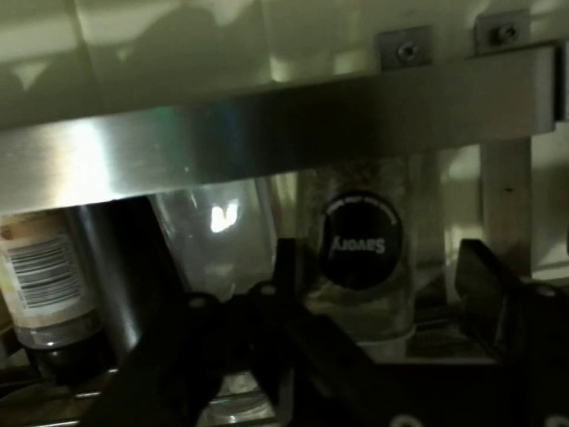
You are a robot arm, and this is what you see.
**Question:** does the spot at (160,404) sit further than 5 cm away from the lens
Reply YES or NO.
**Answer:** YES.

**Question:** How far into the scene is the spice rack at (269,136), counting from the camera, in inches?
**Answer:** Looks like 5.0 in.

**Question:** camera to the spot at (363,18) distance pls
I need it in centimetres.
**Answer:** Somewhere near 19.8 cm.

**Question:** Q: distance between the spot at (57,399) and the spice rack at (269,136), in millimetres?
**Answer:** Looks like 187 mm.

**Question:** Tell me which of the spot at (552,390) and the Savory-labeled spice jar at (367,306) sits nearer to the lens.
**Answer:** The spot at (552,390), I think.

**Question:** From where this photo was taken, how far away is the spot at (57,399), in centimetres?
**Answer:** Roughly 22.3 cm from the viewpoint.

